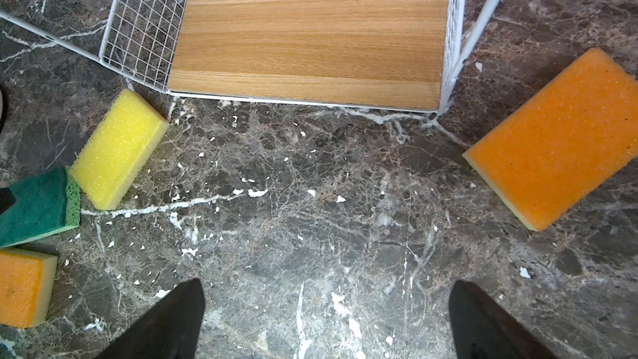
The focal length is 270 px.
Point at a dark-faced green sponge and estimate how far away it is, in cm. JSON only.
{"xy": [44, 212], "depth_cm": 32.4}
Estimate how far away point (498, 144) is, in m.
0.208
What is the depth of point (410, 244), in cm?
23.1
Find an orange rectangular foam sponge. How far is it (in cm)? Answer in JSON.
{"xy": [594, 117], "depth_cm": 19.5}
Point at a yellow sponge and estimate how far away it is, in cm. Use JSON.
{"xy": [128, 134], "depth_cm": 30.8}
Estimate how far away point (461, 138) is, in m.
0.234
